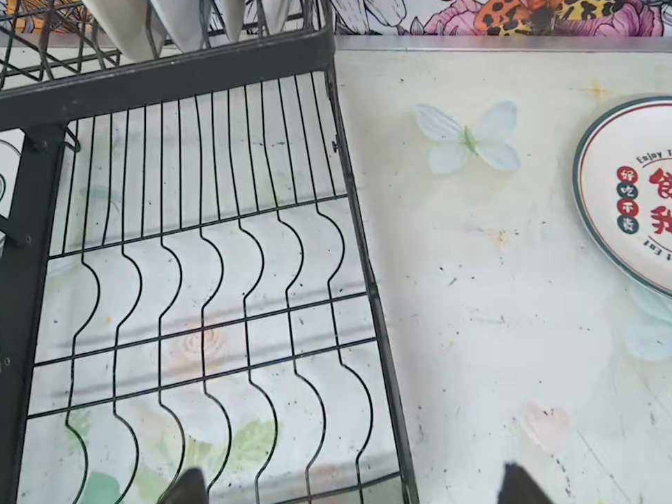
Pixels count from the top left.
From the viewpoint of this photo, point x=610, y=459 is 0.341 m away.
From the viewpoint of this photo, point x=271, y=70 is 0.205 m away.
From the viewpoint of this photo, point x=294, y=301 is 0.403 m away.
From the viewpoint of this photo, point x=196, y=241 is 0.431 m away.
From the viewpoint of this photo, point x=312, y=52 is 0.201 m away.
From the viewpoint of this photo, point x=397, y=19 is 0.532 m away.
